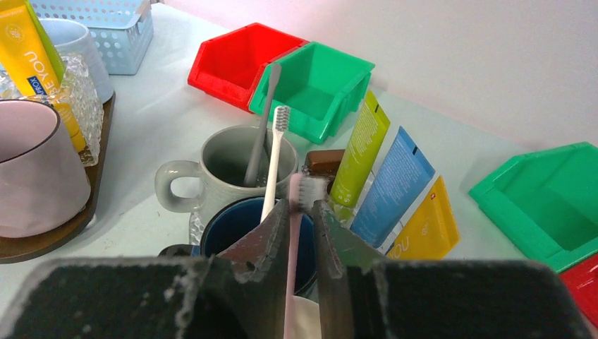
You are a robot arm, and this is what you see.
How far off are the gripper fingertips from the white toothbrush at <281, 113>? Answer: 10.7 cm, roughly.
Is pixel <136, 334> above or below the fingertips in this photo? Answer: In the photo, pixel <136, 334> is below the fingertips.
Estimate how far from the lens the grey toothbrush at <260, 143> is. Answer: Its depth is about 31.4 cm.
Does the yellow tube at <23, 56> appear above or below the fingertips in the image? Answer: In the image, the yellow tube at <23, 56> is above the fingertips.
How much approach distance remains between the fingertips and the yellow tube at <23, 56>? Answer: About 15.9 cm.
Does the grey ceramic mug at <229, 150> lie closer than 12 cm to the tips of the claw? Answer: no
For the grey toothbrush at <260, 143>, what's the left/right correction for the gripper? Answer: 4.2 cm to the left.
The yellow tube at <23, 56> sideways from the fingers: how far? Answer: It's 23.9 cm to the left.
